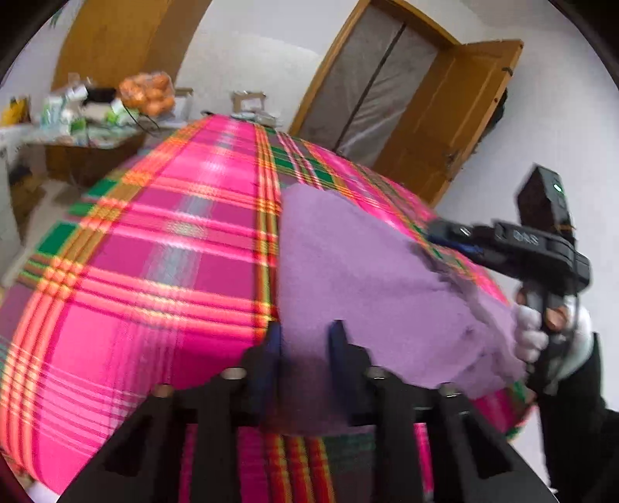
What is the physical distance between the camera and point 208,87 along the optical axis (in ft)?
3.99

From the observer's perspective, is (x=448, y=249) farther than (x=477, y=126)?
No

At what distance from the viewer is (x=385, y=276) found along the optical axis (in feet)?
0.63

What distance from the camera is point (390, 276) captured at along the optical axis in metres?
0.20

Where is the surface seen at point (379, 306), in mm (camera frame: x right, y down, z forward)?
(50, 28, 163)

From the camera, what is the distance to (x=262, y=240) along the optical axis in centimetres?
19.5

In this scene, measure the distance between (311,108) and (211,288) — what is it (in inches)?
76.73

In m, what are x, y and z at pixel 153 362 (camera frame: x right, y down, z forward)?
(-0.074, 0.046, 0.090)

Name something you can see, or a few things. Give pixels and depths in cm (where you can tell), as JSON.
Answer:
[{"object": "pink plaid bed", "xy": [163, 240], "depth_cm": 14.7}, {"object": "open wooden door", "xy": [449, 116], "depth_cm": 106.5}, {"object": "purple garment", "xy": [368, 271], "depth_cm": 18.8}, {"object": "cluttered side table", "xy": [89, 116]}]

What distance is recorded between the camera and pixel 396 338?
14.9cm

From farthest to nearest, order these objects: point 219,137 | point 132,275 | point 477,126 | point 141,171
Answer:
point 477,126 → point 219,137 → point 141,171 → point 132,275

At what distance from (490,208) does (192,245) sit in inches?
54.62

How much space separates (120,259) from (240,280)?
0.09 m

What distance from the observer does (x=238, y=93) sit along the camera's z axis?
1.24 metres

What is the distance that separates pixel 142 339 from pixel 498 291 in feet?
2.08

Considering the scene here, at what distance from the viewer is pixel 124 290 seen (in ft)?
0.35

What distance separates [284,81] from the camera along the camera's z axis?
1272 mm

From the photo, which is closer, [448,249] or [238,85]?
[448,249]
